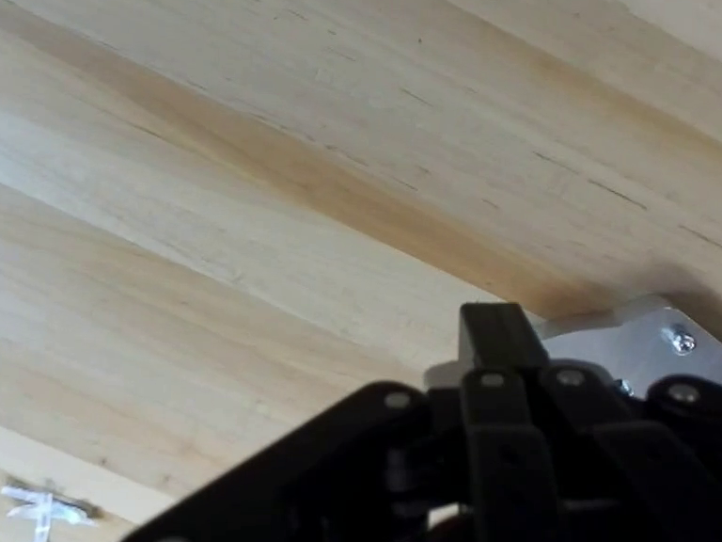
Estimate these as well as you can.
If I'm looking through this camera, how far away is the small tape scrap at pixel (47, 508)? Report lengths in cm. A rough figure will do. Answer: Approx. 48 cm
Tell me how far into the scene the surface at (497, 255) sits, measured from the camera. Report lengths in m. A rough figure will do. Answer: Approx. 0.40 m
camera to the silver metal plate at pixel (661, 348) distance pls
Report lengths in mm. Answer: Approx. 384 mm
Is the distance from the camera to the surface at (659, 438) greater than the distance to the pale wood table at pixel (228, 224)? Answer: No
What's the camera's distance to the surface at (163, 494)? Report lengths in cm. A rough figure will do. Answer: Approx. 47 cm
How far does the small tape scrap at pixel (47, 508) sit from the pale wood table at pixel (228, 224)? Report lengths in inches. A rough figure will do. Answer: Approx. 10 in
